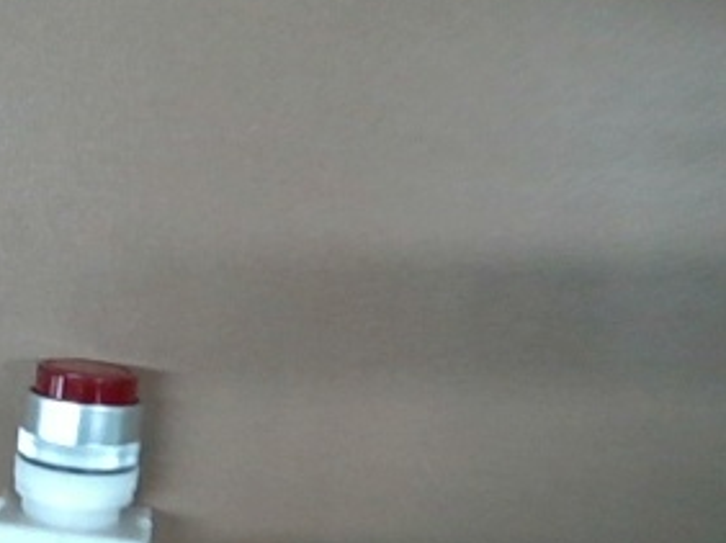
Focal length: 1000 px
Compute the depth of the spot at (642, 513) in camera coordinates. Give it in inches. 10.3 in
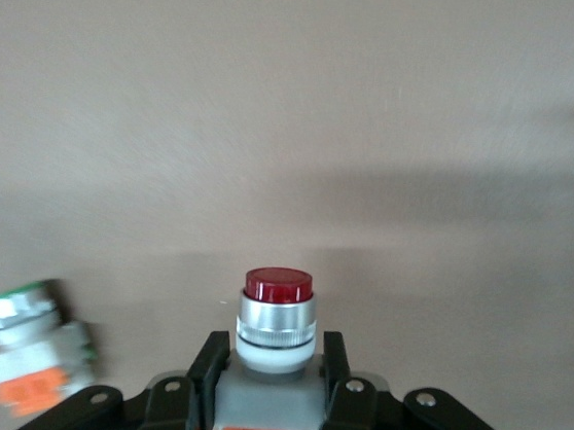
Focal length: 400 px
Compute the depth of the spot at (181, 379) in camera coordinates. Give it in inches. 4.7 in
